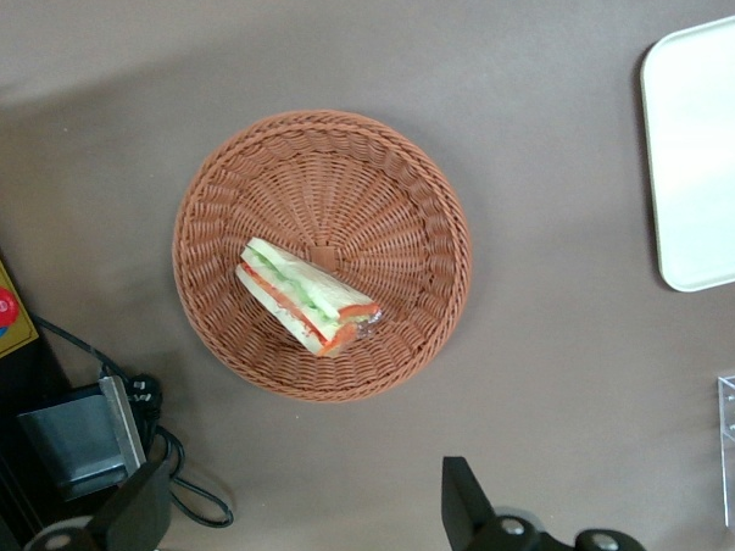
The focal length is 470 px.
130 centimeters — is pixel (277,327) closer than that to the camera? yep
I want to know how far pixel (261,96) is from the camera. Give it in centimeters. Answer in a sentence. Seen from the camera, pixel (261,96) lies at a depth of 47.8 centimeters.
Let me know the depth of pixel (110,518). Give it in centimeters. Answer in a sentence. From where the picture was taken, pixel (110,518) is about 10.9 centimeters away.
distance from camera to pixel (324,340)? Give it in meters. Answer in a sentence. The z-distance from the camera to pixel (324,340) is 0.407 meters.
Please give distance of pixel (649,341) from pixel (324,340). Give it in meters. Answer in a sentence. Measured point to point, pixel (649,341) and pixel (324,340) are 0.385 meters apart.
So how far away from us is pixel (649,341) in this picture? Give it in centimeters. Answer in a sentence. The z-distance from the camera to pixel (649,341) is 53.8 centimeters.
